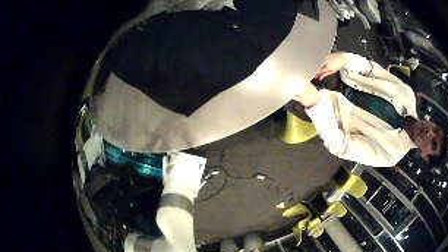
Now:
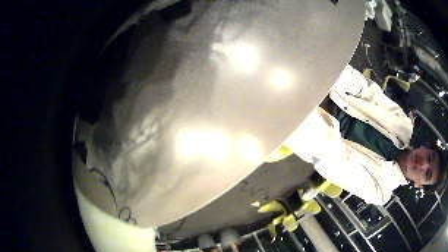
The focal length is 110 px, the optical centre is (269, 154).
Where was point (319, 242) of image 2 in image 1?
[346, 247]
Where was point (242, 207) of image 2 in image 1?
[266, 209]
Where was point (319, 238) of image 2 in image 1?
[346, 242]
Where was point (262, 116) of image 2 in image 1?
[298, 64]
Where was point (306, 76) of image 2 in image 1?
[312, 52]
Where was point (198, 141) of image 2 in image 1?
[276, 68]
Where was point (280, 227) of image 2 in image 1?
[305, 231]
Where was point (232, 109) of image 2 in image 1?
[288, 59]
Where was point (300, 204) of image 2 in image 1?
[326, 207]
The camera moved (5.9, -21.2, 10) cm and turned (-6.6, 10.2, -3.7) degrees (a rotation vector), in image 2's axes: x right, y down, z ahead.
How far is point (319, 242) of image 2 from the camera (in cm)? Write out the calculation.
Match in image 1: (346, 247)
Lens distortion: too large to triangulate
Depth ~ 248.3 cm
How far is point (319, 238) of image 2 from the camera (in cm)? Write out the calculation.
Match in image 1: (346, 242)
Lens distortion: too large to triangulate
Depth ~ 256.7 cm
